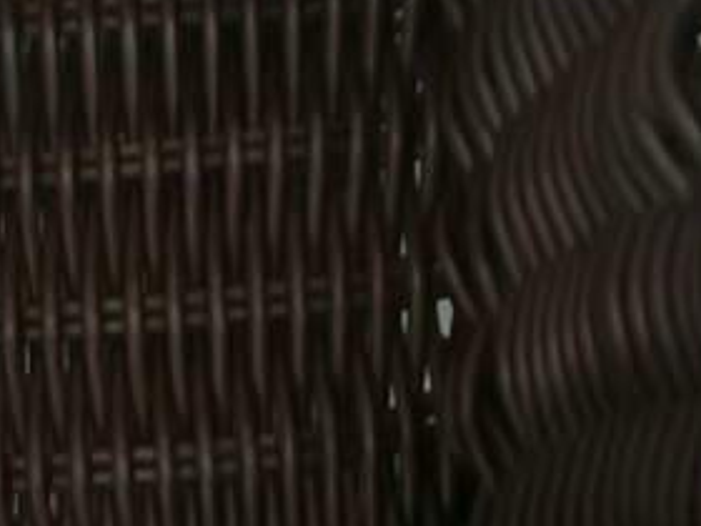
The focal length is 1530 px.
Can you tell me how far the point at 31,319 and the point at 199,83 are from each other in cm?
4.7

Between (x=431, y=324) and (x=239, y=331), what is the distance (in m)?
0.03

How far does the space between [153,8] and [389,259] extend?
57 millimetres

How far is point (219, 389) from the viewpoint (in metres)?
0.24

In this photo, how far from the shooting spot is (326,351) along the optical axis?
24.2 centimetres

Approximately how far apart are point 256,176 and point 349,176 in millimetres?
15

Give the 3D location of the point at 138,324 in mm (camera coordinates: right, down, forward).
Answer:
(-34, 10, 243)

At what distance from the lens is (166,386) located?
241mm

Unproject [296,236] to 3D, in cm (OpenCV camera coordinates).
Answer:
(-0.9, -0.4, 24.5)

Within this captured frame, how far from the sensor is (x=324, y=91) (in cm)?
24.9

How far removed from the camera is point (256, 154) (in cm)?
24.7

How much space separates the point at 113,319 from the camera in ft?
0.80

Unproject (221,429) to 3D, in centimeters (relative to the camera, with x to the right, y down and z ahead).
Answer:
(-2.0, 2.6, 24.0)

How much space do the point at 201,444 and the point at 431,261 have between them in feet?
0.15

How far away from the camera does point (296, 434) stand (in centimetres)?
24.0

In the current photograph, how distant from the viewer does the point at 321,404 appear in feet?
0.79

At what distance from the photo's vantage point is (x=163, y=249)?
0.24 meters

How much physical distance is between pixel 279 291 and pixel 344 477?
0.03 meters
